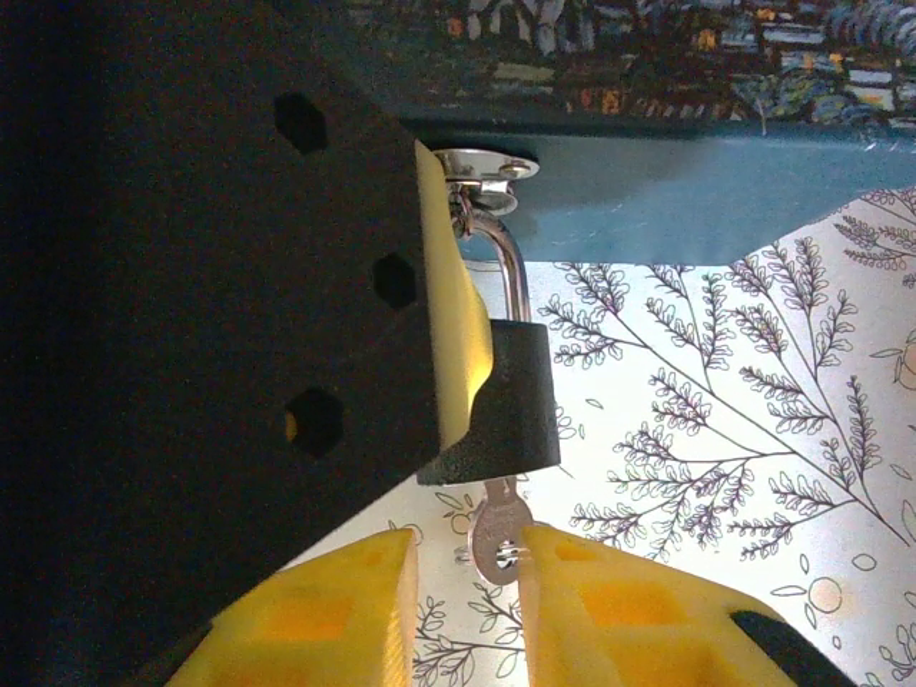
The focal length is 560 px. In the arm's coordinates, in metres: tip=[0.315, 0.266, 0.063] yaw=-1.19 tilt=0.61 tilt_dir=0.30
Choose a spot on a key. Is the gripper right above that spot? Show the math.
Key: at (494, 533)
Going straight down, the gripper lands at: (464, 541)
Offset right in the image ≈ 0.006 m
Offset up in the image ≈ 0.002 m
Image right, in the arm's axes = (cos(yaw), sin(yaw)) = (cos(-1.19), sin(-1.19)) = (0.372, -0.928)
Image up, in the arm's axes = (-sin(yaw), cos(yaw)) = (0.928, 0.372)
Move = offset right * image right + offset up * image up = 0.006 * (0.372, -0.928) + 0.002 * (0.928, 0.372) = (0.004, -0.005) m
New position = tip + move = (0.315, 0.266) + (0.004, -0.005) = (0.319, 0.261) m
Distance to move = sqrt(0.004^2 + (-0.005)^2) = 0.006 m
Lined up (within 0.02 m)? 0.006 < 0.02, so yes
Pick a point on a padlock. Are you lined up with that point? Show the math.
Padlock: at (511, 401)
Going straight down, the gripper lands at: (464, 541)
Offset right in the image ≈ 0.008 m
Offset up in the image ≈ 0.026 m
Image right, in the arm's axes = (cos(yaw), sin(yaw)) = (cos(-1.19), sin(-1.19)) = (0.372, -0.928)
Image up, in the arm's axes = (-sin(yaw), cos(yaw)) = (0.928, 0.372)
Move = offset right * image right + offset up * image up = 0.008 * (0.372, -0.928) + 0.026 * (0.928, 0.372) = (0.027, 0.002) m
New position = tip + move = (0.315, 0.266) + (0.027, 0.002) = (0.342, 0.268) m
Distance to move = sqrt(0.027^2 + 0.002^2) = 0.027 m
Lined up (within 0.02 m)? 0.027 >= 0.02, so no
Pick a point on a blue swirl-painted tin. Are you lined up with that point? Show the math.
Blue swirl-painted tin: at (671, 215)
Going straight down, the gripper lands at: (464, 541)
Offset right in the image ≈ 0.042 m
Offset up in the image ≈ 0.063 m
Image right, in the arm's axes = (cos(yaw), sin(yaw)) = (cos(-1.19), sin(-1.19)) = (0.372, -0.928)
Image up, in the arm's axes = (-sin(yaw), cos(yaw)) = (0.928, 0.372)
Move = offset right * image right + offset up * image up = 0.042 * (0.372, -0.928) + 0.063 * (0.928, 0.372) = (0.074, -0.016) m
New position = tip + move = (0.315, 0.266) + (0.074, -0.016) = (0.389, 0.250) m
Distance to move = sqrt(0.074^2 + (-0.016)^2) = 0.076 m
Lined up (within 0.02 m)? 0.076 >= 0.02, so no
